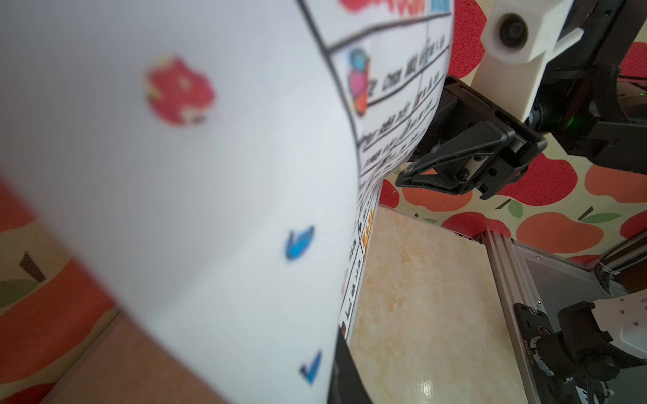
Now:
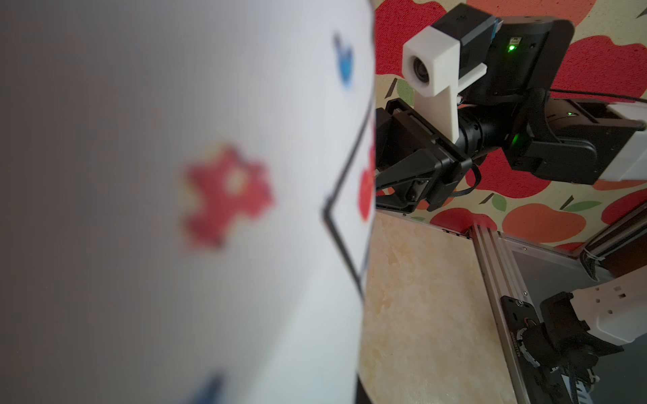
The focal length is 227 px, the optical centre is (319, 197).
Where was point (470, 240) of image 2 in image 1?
[483, 246]
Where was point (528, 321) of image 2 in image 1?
[542, 329]
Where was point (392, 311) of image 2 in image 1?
[405, 310]
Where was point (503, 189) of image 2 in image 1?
[521, 196]
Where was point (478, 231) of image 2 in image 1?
[491, 237]
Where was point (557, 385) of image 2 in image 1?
[570, 396]
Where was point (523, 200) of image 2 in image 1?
[540, 208]
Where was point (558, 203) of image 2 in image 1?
[576, 213]
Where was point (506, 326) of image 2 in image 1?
[519, 333]
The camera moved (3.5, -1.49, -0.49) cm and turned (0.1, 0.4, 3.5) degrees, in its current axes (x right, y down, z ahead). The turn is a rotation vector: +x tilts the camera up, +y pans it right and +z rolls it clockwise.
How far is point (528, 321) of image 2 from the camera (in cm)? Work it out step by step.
Match in image 1: (542, 329)
Lens distortion: small, but non-square pixels can throw off triangulation
Estimated depth ≈ 49.0 cm
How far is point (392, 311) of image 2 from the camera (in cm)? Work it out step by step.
Match in image 1: (405, 310)
Lens distortion: small, but non-square pixels can throw off triangulation
Estimated depth ≈ 47.7 cm
